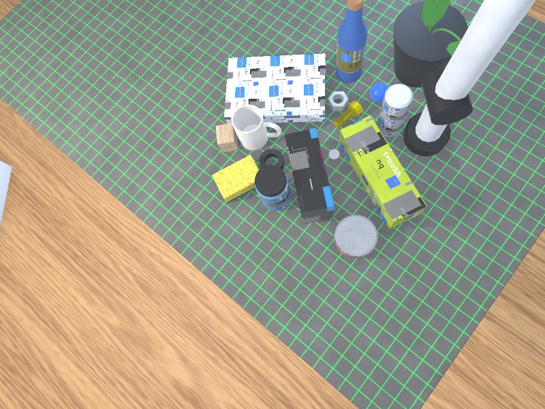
Does the block seen at x=227, y=138 sit beyond the 50 centimetres mark from the camera?
Answer: yes
Order the bolt seen at x=349, y=114 and the spot at x=99, y=220 by distance to the camera: which is closest?
Answer: the bolt seen at x=349, y=114
I need to know: is the spot at x=302, y=56 nearer the camera than the spot at x=445, y=35 is?
Answer: no
How far does the camera sit from the spot at x=259, y=158? Round it.
Answer: 91 centimetres
Tell me how far into the scene the nut seen at x=338, y=96 sits, measured from the camera. Round it.
Answer: 94 centimetres
